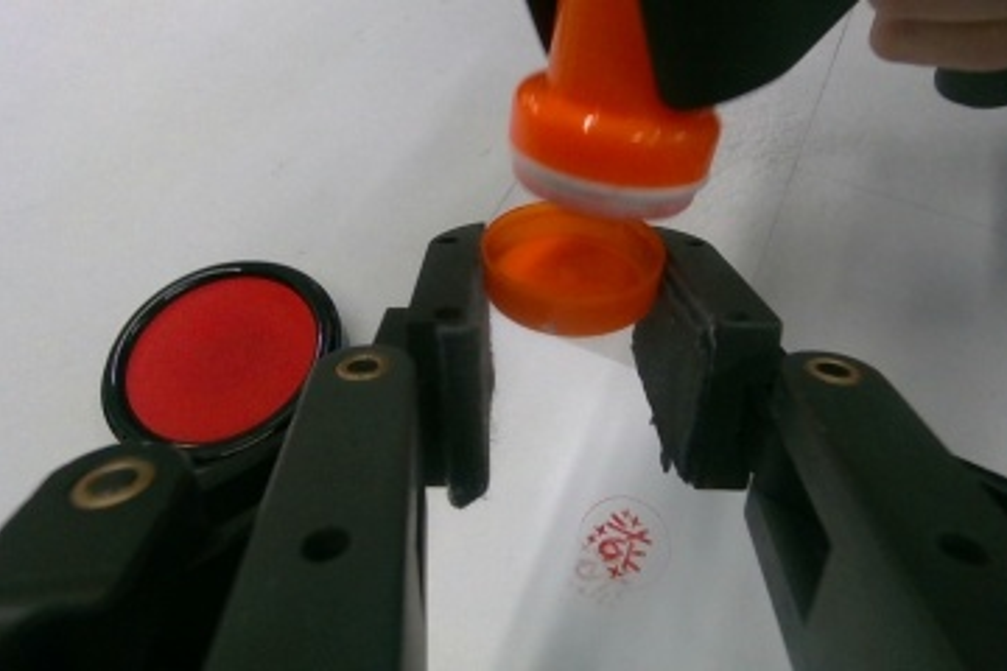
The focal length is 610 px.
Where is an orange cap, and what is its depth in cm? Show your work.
Position in the image: (574, 264)
Edges: (482, 255), (655, 289)
Span in pixels = √((655 - 482)² + (289 - 255)²) = 176 px
Real span ≈ 3.0 cm
Distance from the camera = focal length × real span / span in pixels = 610 × 3.0 / 176 = 10.4 cm
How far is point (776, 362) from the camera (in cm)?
8.4
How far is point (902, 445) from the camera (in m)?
0.07
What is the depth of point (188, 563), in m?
0.06
